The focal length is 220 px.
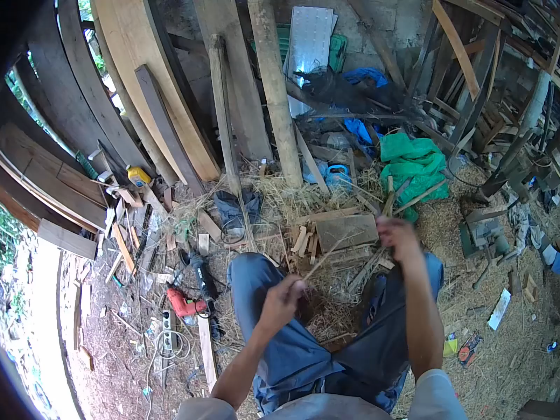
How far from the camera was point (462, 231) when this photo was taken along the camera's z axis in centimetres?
72.0

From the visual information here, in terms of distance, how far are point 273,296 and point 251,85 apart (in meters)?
0.836

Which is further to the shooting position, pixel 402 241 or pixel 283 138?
pixel 283 138

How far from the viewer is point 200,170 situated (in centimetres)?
113.2

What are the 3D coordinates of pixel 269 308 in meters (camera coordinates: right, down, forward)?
(-0.022, 0.176, 0.360)

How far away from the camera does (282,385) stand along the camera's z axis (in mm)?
365

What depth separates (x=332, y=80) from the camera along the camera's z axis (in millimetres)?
837

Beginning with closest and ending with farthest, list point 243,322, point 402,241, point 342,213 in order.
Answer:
point 402,241, point 243,322, point 342,213

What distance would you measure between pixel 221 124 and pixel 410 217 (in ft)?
2.961

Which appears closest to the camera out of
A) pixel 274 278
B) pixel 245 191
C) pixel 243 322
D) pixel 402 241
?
pixel 402 241

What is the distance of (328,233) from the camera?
27.19 inches

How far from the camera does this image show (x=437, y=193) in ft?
2.554

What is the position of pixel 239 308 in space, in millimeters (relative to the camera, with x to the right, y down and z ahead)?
(-96, 223, 450)

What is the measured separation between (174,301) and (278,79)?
1.035 meters

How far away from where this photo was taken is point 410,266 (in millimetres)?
359

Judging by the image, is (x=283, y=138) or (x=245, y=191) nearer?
(x=283, y=138)

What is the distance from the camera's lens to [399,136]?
0.779 meters

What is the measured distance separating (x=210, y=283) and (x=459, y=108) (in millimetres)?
1794

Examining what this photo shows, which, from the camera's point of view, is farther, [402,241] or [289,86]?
[289,86]

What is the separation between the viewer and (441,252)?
0.743 m

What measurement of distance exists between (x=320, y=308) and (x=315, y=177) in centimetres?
57.8

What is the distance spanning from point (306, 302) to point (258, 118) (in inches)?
33.57

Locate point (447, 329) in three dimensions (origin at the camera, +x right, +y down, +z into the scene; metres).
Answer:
(0.717, 0.531, 0.622)
